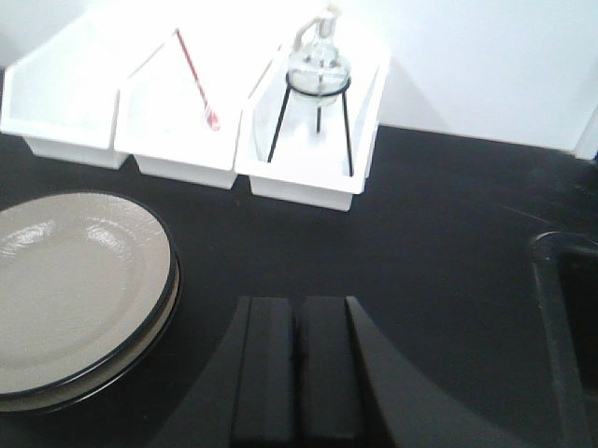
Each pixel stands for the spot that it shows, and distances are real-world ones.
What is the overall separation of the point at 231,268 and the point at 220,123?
268mm

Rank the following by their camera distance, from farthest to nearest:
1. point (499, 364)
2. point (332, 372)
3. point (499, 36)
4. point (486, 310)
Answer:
point (499, 36) → point (486, 310) → point (499, 364) → point (332, 372)

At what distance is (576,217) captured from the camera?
0.589 metres

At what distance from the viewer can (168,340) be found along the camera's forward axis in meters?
0.454

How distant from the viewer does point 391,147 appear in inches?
27.15

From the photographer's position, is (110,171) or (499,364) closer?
(499,364)

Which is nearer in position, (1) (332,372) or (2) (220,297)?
(1) (332,372)

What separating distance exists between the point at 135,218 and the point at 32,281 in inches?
4.22

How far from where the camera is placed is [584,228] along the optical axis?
578 millimetres

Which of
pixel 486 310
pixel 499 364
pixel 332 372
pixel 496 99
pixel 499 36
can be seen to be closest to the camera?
pixel 332 372

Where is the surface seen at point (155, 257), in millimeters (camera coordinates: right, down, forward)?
(-135, 46, 438)

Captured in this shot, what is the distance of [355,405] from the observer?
3.28 inches

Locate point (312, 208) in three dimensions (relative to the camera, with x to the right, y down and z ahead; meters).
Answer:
(0.017, -0.001, 0.589)

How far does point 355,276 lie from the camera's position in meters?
0.514

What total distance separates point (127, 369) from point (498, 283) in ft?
1.269

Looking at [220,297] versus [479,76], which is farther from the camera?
[479,76]

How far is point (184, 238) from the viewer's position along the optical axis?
1.799 ft

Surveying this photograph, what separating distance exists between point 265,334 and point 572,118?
27.65 inches

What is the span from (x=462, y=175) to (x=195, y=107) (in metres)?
0.394

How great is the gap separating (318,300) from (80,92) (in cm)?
71.1

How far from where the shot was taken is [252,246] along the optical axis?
541 mm

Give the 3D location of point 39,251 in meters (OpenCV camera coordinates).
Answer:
(-0.255, 0.042, 0.459)

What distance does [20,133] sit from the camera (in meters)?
0.597
